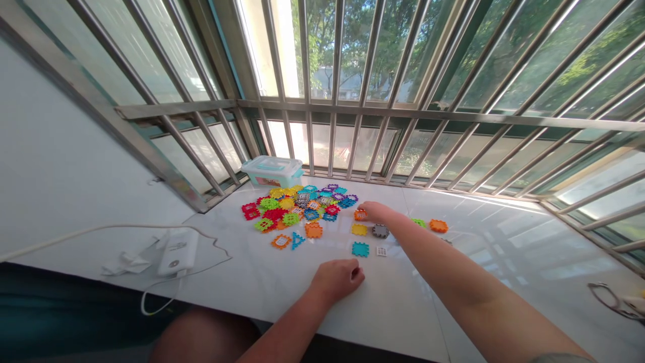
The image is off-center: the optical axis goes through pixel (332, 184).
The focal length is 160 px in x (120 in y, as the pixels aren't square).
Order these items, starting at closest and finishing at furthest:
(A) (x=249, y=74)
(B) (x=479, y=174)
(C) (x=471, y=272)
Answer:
(C) (x=471, y=272) → (A) (x=249, y=74) → (B) (x=479, y=174)

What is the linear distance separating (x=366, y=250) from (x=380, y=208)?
0.182 meters

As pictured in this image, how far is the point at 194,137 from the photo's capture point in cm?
130.0

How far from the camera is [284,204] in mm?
636

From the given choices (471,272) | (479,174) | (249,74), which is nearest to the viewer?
(471,272)

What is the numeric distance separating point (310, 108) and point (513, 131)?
1.186 m

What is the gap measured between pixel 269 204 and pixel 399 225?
490 mm

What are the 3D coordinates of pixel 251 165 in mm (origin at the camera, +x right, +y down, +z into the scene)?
(-373, -114, 717)

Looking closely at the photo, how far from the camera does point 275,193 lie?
69.1 centimetres

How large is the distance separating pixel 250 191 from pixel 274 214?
0.235 metres

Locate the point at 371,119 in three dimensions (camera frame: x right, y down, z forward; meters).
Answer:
(0.157, -0.340, 0.624)

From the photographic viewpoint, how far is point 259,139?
0.821 metres

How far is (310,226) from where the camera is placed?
1.797 ft

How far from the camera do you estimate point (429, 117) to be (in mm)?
533

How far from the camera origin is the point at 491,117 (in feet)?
1.646

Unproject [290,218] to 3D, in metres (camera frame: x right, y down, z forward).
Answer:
(-0.154, 0.165, 0.575)

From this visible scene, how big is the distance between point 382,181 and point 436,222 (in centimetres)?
33.6

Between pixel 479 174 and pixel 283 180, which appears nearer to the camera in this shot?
pixel 283 180

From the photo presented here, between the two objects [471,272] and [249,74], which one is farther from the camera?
[249,74]

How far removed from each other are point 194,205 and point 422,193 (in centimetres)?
101.6

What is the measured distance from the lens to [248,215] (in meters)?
0.590

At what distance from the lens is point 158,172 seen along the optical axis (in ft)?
1.474
